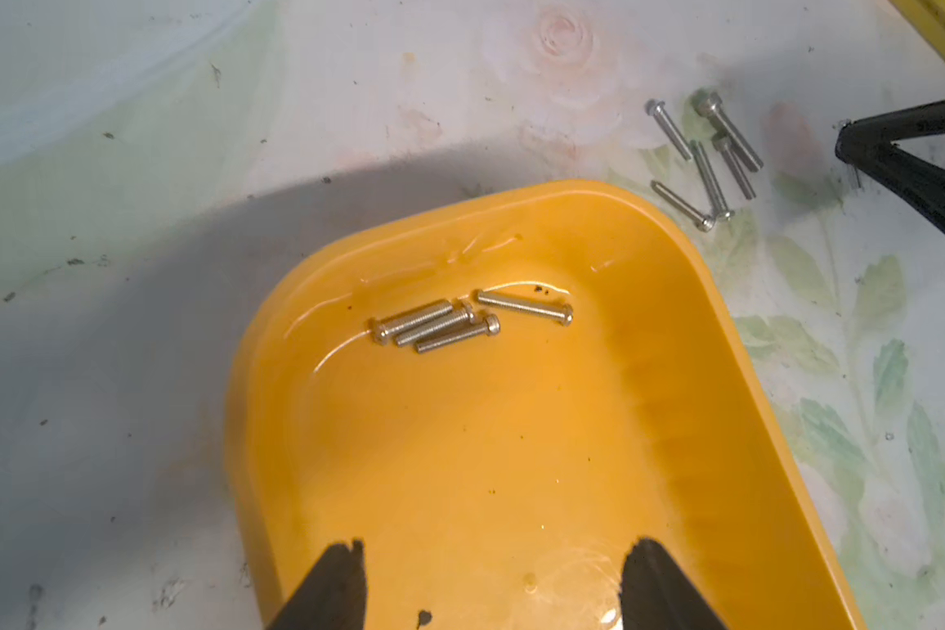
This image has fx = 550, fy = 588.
Prompt: Where does the slim screw at (485,327) sit laterally compared with the fingertips?
Response: Lining my fingers up with the slim screw at (485,327) takes a sideways move of 3 mm to the left.

Prompt: left shift needed to align gripper with the stubby screw at (708,221)? Return a boolean.
Response: False

Prompt: How far past the fingertips, in the pointing direction, is the stubby screw at (708,221)?
Response: The gripper's remaining advance to be level with the stubby screw at (708,221) is 193 mm.

Prompt: How far from the camera would you say the slim screw at (485,327) is?
Response: The camera sees the slim screw at (485,327) at a depth of 230 mm.

